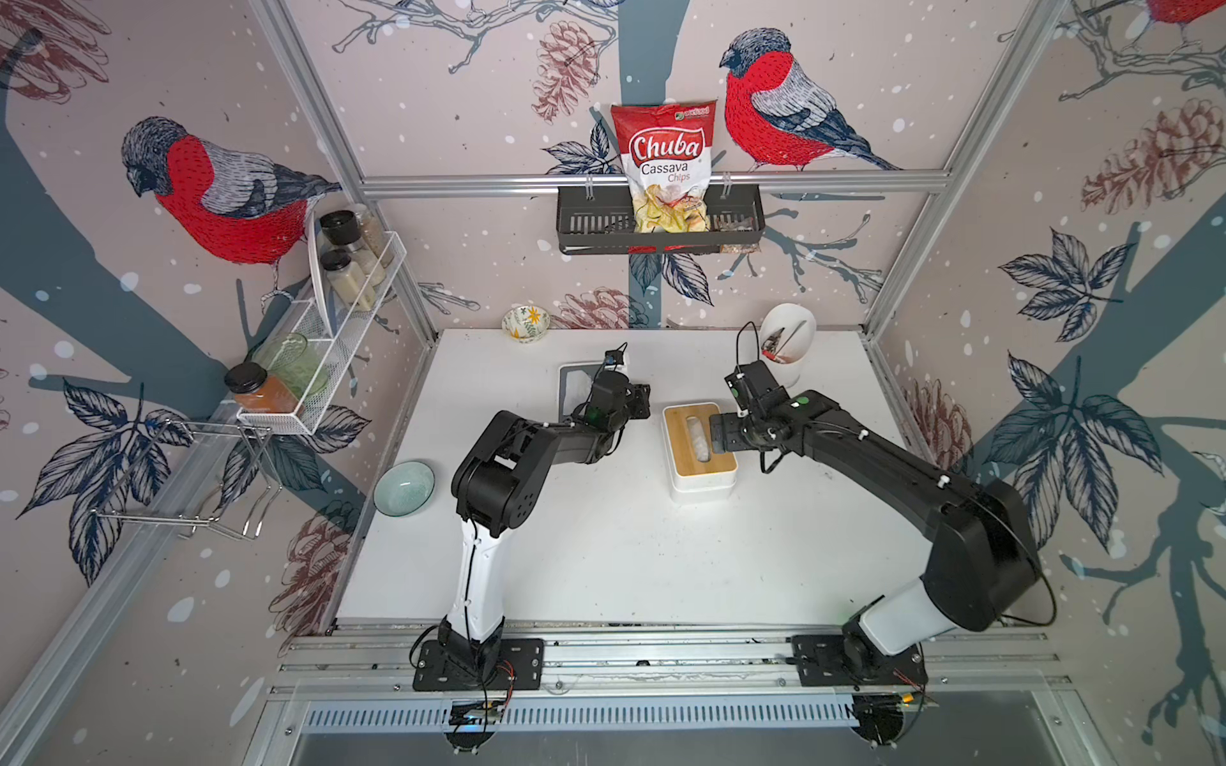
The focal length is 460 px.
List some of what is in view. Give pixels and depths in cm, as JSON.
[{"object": "green glass cup", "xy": [288, 359], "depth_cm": 71.3}, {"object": "chrome wire rack", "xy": [221, 475], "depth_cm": 65.6}, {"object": "pale green bowl", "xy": [404, 487], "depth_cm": 92.2}, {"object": "orange jar black lid", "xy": [255, 389], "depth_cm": 60.0}, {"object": "aluminium base rail", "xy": [365, 662], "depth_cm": 75.7}, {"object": "aluminium horizontal frame bar", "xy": [832, 183], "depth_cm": 96.1}]
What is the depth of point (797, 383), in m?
1.099
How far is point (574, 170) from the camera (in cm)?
96.0
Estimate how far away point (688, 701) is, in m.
0.719
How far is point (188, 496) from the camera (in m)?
0.555
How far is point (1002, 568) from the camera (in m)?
0.452
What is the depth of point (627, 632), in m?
0.803
